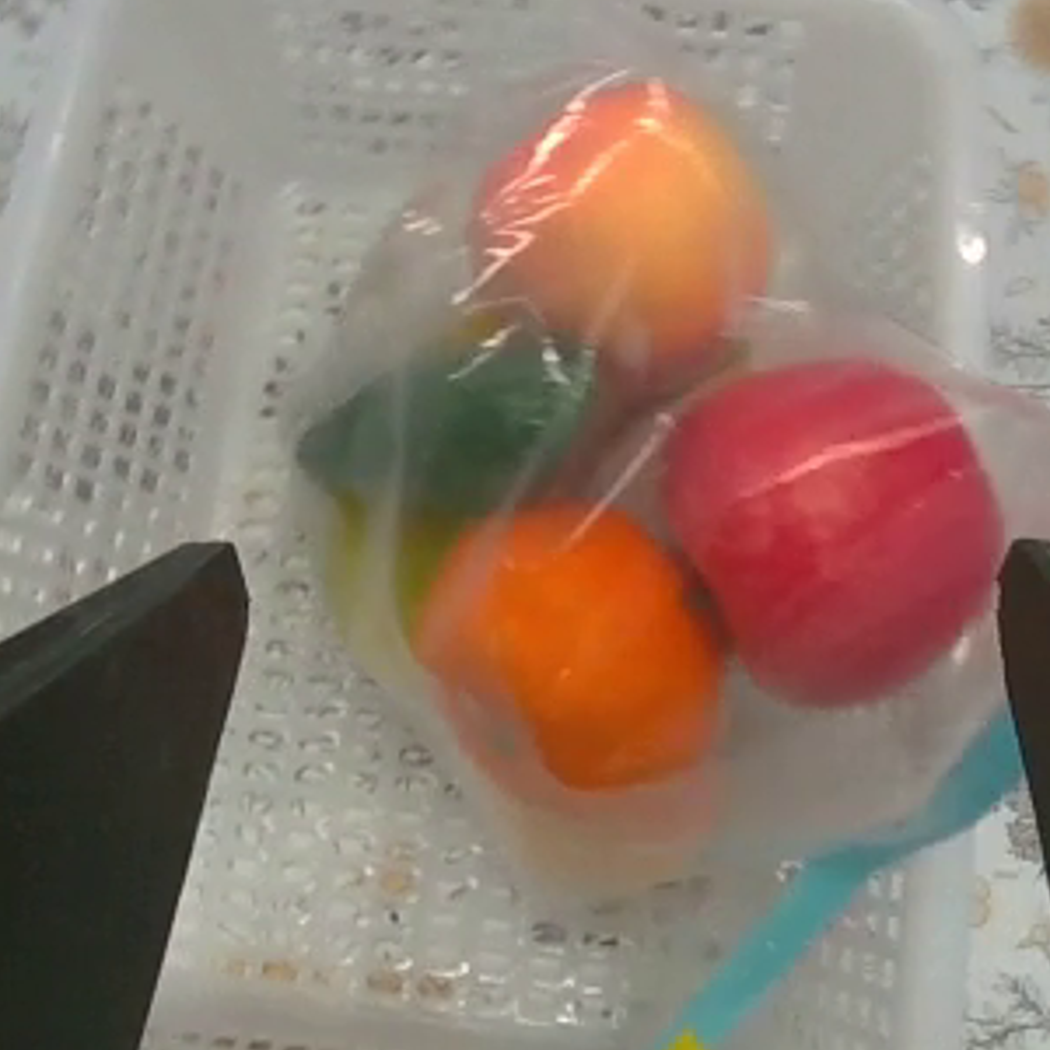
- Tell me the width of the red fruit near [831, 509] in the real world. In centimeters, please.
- approximately 6.2 cm
